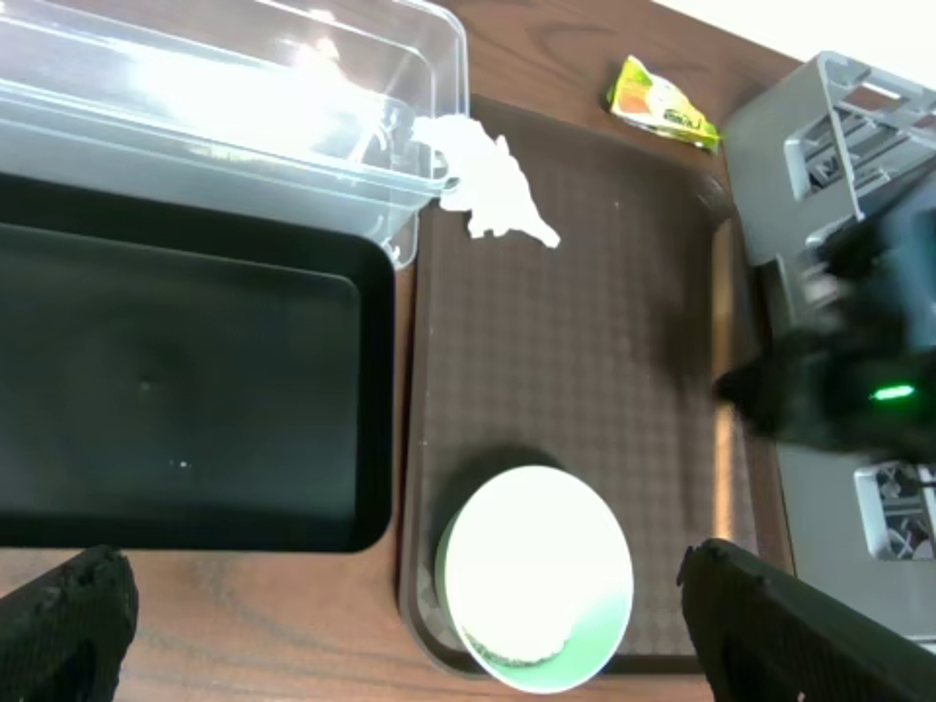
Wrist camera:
Query: Would lining up on the black tray at 98,379 mean heading right? Answer yes or no.
Result: no
Query: How far is the black tray at 98,379 beyond where the jaws currently end, along the gripper axis?
Result: ~0.235 m
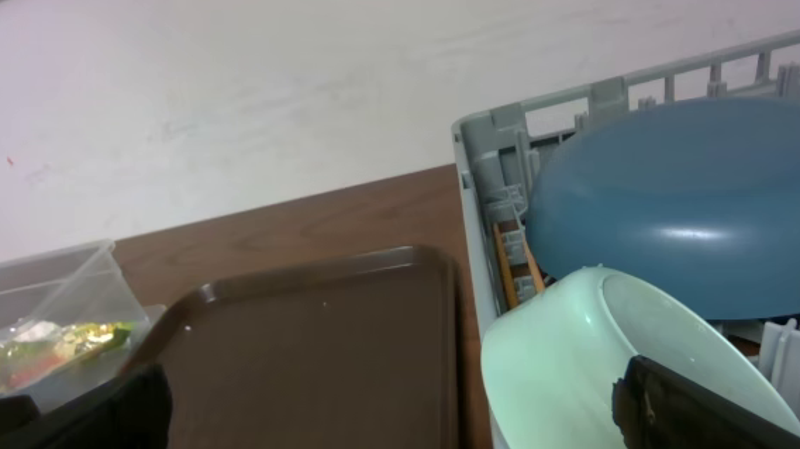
Query: Would lining up on the large blue bowl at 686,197 mean heading right? Answer yes or no.
Result: yes
Query: How far is the large blue bowl beyond where the jaws currently end, along the gripper axis?
Result: ~0.148 m
